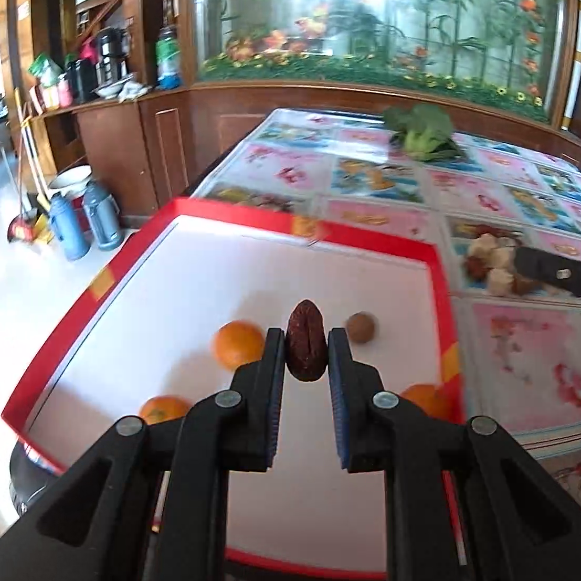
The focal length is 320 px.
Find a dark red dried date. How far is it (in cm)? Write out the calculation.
Location: (306, 349)
Opposite edges: (285, 340), (326, 340)
Apparent size = 326 − 285 = 41 px
Real size ≈ 1.4 cm
Depth = focal length × real size / apparent size = 320 × 1.4 / 41 = 10.9 cm
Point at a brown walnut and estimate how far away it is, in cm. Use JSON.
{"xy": [362, 328], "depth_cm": 20.6}
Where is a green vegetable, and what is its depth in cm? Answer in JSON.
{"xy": [423, 130], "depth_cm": 46.7}
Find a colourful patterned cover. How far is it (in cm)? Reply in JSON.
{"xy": [533, 374], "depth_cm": 19.0}
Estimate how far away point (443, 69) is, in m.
1.129
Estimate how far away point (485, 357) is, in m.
0.207
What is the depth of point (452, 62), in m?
1.107
